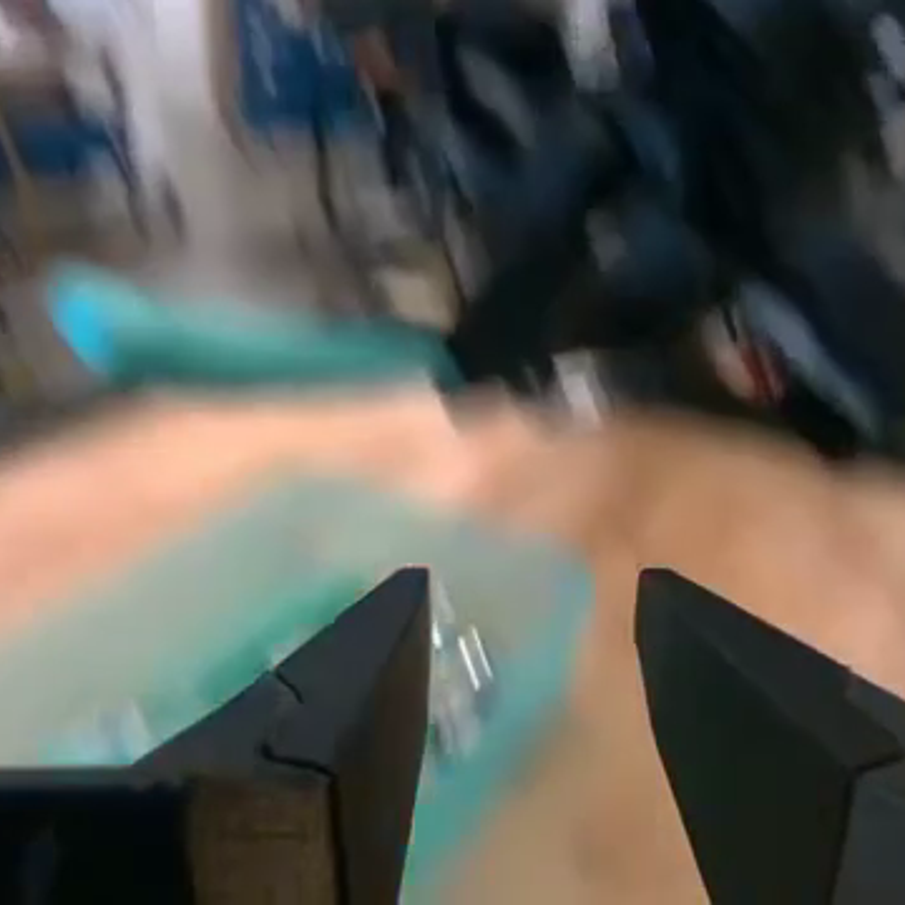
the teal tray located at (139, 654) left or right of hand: left
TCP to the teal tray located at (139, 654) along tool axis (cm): 24.9
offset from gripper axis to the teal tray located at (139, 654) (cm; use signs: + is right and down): -17.1, 17.3
